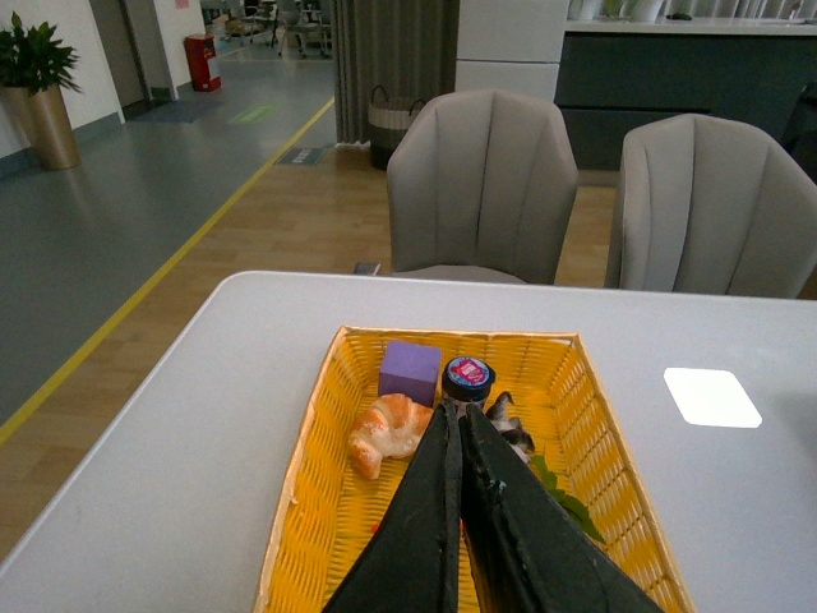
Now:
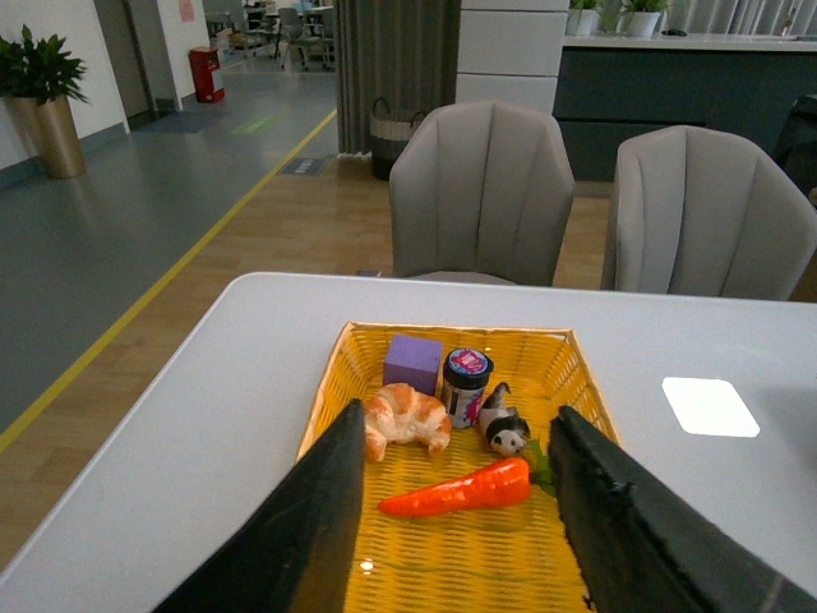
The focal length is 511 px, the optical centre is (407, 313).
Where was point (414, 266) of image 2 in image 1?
[413, 260]
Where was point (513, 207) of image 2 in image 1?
[515, 199]
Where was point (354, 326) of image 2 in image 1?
[348, 331]
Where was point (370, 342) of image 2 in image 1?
[365, 348]
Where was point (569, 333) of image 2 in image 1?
[575, 338]
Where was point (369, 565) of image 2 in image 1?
hidden
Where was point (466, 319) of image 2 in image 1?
[466, 321]
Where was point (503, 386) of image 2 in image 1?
[505, 396]
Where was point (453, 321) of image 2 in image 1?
[453, 323]
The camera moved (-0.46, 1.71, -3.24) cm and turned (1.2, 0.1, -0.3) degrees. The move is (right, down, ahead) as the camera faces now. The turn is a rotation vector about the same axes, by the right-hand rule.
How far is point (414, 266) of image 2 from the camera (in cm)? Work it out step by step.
In image 1: (413, 260)
Lens distortion: small
Corrected for the turn = (413, 260) rotated by (-1.2, -0.1, 0.3) degrees = (412, 271)
Disparity in y = 271 - 266 = 5 px, too small to triangulate
Depth ≈ 138.2 cm
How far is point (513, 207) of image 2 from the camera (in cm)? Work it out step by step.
In image 1: (515, 199)
Lens distortion: small
Corrected for the turn = (515, 199) rotated by (-1.2, -0.1, 0.3) degrees = (514, 211)
Disparity in y = 211 - 207 = 4 px, too small to triangulate
Depth ≈ 124.6 cm
